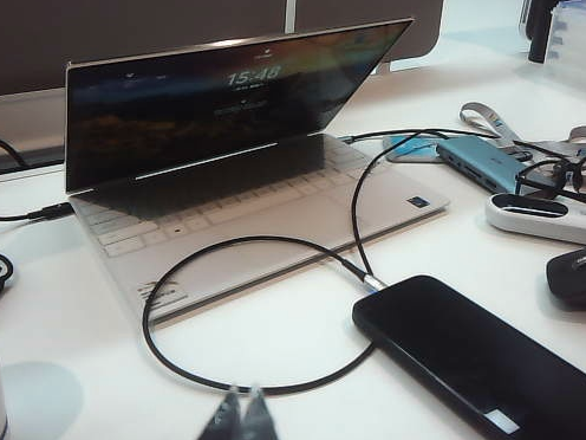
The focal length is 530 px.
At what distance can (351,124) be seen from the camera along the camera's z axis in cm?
67.8

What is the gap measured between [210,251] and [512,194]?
26.9cm

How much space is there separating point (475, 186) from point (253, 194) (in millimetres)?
224

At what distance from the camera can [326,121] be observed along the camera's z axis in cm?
61.5

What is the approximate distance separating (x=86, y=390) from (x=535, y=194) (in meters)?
0.41

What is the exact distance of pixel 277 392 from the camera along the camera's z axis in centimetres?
31.6

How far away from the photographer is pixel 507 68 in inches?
35.72

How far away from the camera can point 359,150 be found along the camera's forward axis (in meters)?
0.61

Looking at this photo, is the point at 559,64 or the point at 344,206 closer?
the point at 344,206

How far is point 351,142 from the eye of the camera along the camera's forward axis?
0.63 meters

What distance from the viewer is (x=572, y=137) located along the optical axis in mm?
640

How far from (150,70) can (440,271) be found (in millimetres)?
261

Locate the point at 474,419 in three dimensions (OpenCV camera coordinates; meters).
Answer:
(0.098, 0.108, 0.296)

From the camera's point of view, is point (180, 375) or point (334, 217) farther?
point (334, 217)

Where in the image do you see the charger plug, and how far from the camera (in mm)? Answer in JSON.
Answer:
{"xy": [369, 284], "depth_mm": 395}

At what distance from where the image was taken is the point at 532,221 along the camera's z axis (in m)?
0.45

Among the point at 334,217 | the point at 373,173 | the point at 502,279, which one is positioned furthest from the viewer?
the point at 373,173

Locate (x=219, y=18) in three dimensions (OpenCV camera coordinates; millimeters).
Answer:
(-97, -266, 699)
